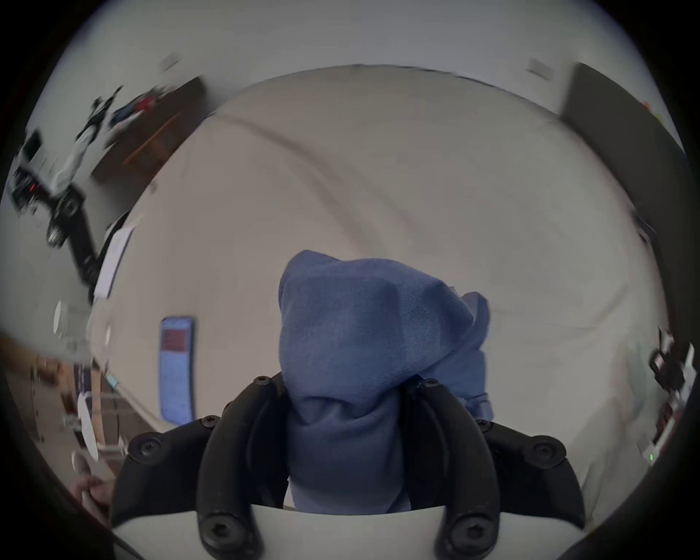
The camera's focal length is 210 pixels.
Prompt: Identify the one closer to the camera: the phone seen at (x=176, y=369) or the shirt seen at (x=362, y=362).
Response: shirt

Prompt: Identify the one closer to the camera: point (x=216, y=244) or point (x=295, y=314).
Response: point (x=295, y=314)

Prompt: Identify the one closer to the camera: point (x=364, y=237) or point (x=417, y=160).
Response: point (x=364, y=237)

